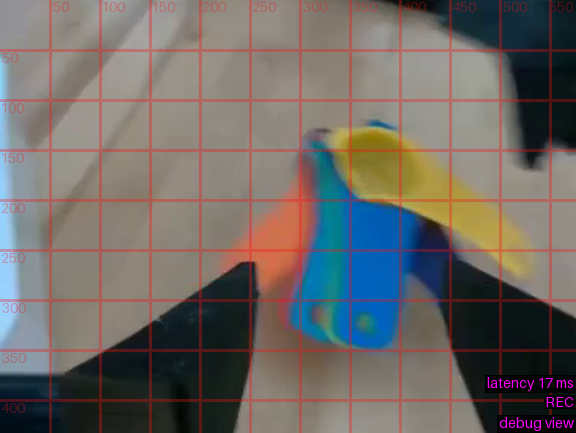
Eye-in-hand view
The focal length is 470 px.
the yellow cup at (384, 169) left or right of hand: right
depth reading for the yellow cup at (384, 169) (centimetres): 27
